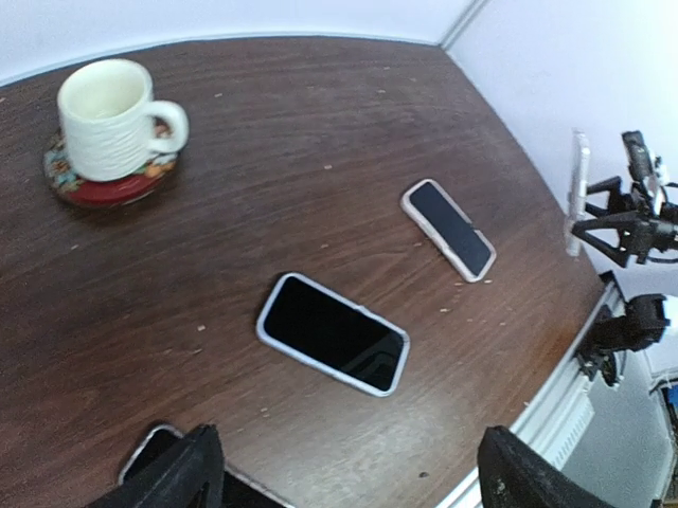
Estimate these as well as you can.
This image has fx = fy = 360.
Q: Which way would you flick the phone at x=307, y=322, left or right from the camera's view, to widen its gap to the cup?
A: right
Q: If the arm reached for the image centre instead of the cup, which way would it be off from the cup, right or left?
A: right
